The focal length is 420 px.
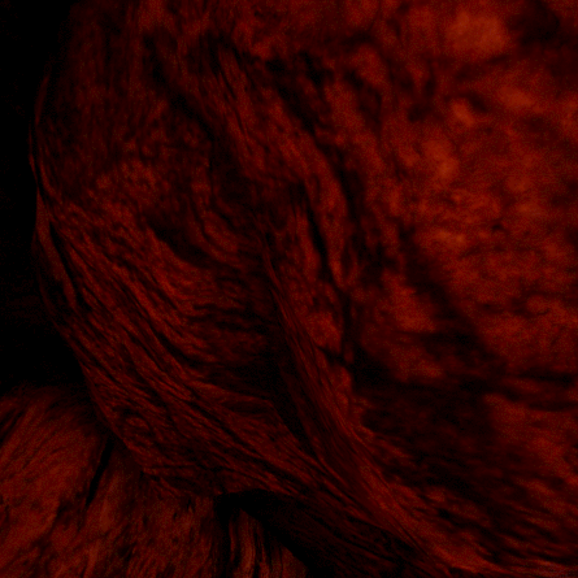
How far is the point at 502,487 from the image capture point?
1392mm

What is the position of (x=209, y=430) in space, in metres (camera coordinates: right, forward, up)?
(-0.68, 3.36, -1.20)

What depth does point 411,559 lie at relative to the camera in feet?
15.0

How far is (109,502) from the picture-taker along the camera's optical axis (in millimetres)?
4673

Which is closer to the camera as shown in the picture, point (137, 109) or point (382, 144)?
point (382, 144)

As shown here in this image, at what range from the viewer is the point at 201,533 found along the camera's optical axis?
5.52m

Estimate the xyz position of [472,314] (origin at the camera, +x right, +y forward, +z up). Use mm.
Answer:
(485, 1182, -76)

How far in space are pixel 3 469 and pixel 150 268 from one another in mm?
3993

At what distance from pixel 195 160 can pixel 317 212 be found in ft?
2.40

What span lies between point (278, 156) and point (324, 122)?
26 cm

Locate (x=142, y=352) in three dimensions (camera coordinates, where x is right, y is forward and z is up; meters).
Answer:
(-1.12, 3.00, -0.49)

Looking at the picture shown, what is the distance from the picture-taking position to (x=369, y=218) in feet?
4.18

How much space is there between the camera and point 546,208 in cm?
103

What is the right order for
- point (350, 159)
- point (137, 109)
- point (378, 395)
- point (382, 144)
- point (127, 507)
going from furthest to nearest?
1. point (127, 507)
2. point (137, 109)
3. point (378, 395)
4. point (350, 159)
5. point (382, 144)

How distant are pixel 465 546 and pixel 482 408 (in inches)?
33.6

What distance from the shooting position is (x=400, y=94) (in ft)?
3.55

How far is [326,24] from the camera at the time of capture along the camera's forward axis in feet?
3.72

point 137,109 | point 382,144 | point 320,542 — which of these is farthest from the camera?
point 320,542

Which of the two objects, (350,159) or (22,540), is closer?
(350,159)

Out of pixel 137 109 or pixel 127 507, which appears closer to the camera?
pixel 137 109

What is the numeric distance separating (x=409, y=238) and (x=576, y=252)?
36cm

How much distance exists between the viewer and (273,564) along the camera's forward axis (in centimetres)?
608

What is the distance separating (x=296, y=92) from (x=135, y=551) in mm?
5559
